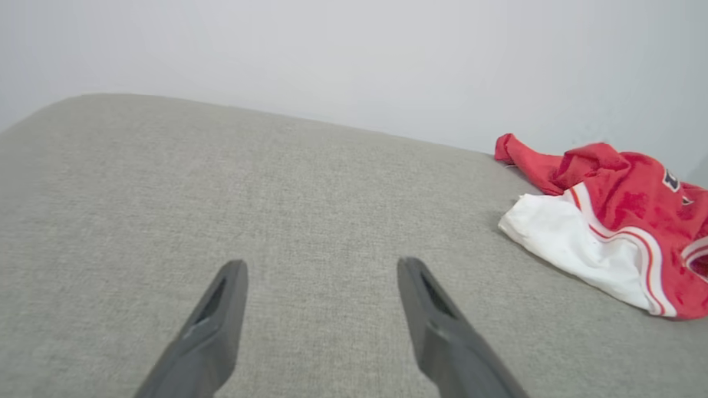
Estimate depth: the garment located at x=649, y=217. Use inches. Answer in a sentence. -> The range from the camera to the garment located at x=649, y=217 is 13.0 inches.
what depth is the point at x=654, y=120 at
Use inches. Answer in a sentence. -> The depth of the point at x=654, y=120 is 25.8 inches.
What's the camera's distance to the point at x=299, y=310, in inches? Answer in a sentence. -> The point at x=299, y=310 lies at roughly 8.6 inches from the camera.
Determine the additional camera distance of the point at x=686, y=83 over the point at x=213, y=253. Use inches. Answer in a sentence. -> The extra depth of the point at x=686, y=83 over the point at x=213, y=253 is 15.3 inches.
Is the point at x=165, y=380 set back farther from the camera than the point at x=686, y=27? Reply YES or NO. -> NO
